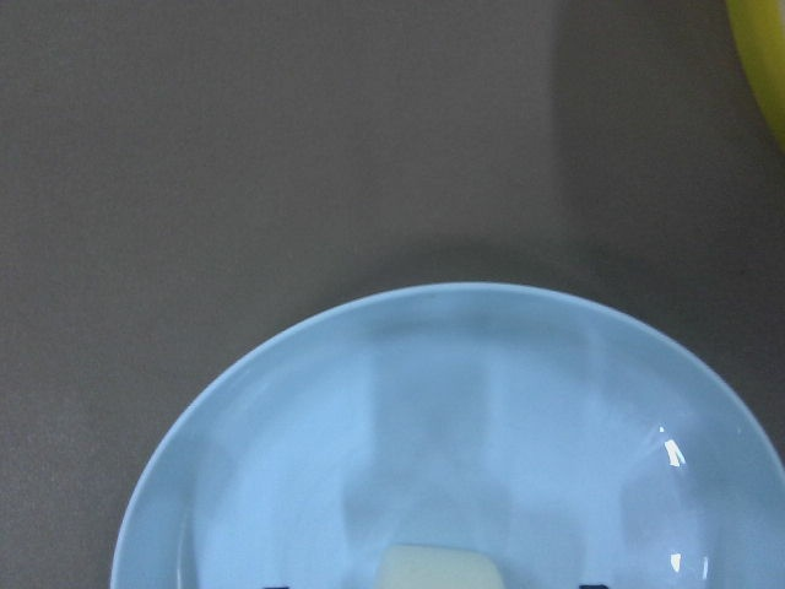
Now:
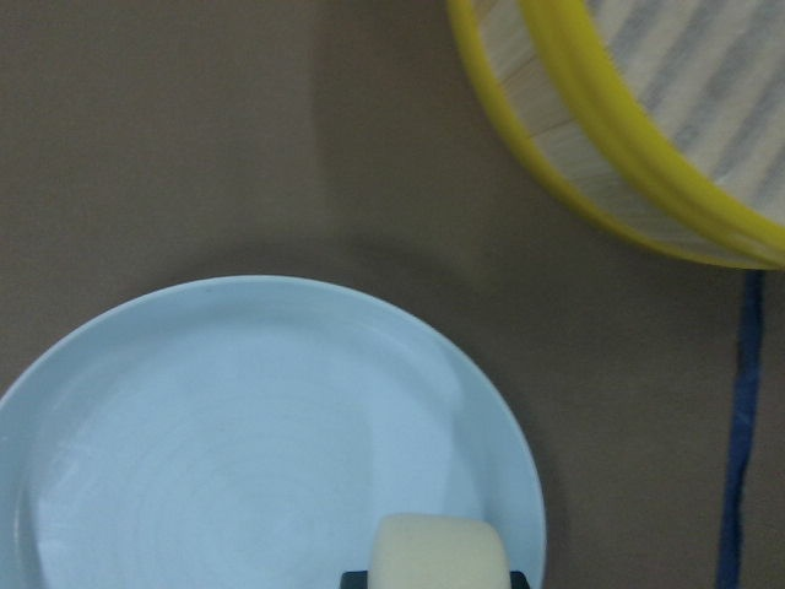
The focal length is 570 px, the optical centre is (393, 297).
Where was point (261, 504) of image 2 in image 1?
[442, 544]
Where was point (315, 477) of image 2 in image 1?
[507, 518]
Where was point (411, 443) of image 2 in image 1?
[624, 488]
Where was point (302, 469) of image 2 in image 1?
[493, 507]
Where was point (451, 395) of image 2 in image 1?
[687, 438]
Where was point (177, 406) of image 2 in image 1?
[359, 426]
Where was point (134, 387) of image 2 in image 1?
[314, 400]
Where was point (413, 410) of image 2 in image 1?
[633, 451]
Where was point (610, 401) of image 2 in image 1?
out of view
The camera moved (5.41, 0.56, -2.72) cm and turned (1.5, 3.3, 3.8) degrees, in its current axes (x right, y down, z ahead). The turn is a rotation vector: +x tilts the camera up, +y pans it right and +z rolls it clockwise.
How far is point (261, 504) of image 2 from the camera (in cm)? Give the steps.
Match in image 1: (442, 544)
Lens distortion: small
With the camera's turn undone = (442, 544) rotated by (-1.5, -3.3, -3.8) degrees = (426, 558)
Parallax in x = 426 - 261 = 165 px
Pixels from centre = 426 - 393 = 33 px
Depth = (focal length * move right - pixels from centre * move ahead) / parallax = (570 * 5.41 - 33 * (-2.72)) / 165 = (3083.7 - (-89.76)) / 165 = 3173.46 / 165 = 19.2 cm
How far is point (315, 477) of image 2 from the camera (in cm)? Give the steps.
Match in image 1: (507, 518)
Lens distortion: small
With the camera's turn undone = (507, 518) rotated by (-1.5, -3.3, -3.8) degrees = (489, 526)
Parallax in x = 489 - 315 = 174 px
Pixels from centre = 489 - 393 = 96 px
Depth = (focal length * move right - pixels from centre * move ahead) / parallax = (570 * 5.41 - 96 * (-2.72)) / 174 = (3083.7 - (-261.12)) / 174 = 3344.82 / 174 = 19.2 cm
